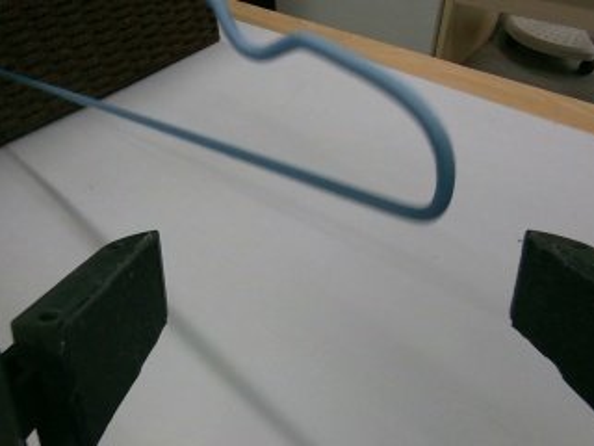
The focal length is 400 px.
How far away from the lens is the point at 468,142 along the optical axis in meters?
0.371

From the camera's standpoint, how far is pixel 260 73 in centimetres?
48.4

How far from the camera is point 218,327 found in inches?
10.20

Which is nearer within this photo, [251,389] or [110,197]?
[251,389]

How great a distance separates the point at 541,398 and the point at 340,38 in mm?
507

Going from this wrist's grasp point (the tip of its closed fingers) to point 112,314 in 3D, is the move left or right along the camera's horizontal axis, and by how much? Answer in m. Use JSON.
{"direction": "left", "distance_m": 0.044}

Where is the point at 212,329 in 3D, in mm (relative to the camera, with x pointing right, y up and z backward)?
(-54, -68, -258)

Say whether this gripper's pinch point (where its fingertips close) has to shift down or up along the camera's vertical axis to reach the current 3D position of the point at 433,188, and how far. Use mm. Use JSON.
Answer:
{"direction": "up", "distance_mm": 35}

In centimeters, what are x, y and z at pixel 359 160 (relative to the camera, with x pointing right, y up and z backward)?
(5.6, 5.6, -36.3)

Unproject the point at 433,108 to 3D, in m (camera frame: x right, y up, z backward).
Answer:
(0.140, 0.117, -0.412)

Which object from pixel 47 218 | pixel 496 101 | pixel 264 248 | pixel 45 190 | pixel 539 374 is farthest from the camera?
pixel 496 101

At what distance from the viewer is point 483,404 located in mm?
217

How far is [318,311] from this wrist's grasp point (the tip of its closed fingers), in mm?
159

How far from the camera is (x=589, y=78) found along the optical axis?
1.479 metres

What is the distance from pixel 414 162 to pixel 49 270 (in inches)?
12.08

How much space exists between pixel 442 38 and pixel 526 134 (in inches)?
46.50

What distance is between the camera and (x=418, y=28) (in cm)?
139.6

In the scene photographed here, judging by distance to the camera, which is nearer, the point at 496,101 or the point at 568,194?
the point at 568,194

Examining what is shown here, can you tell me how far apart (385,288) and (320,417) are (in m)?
0.093

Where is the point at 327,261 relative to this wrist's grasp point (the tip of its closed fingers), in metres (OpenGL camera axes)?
(0.012, -0.021, -0.177)

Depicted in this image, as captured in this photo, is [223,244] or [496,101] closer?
[223,244]

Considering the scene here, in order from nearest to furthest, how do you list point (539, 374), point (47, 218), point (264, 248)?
1. point (539, 374)
2. point (264, 248)
3. point (47, 218)

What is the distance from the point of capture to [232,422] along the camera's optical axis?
219 millimetres

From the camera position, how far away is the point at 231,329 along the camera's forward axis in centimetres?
25.7

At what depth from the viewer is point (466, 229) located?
30.2 cm

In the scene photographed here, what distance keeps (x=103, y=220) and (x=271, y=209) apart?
0.139 m

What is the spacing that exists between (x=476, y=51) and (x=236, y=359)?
1821mm
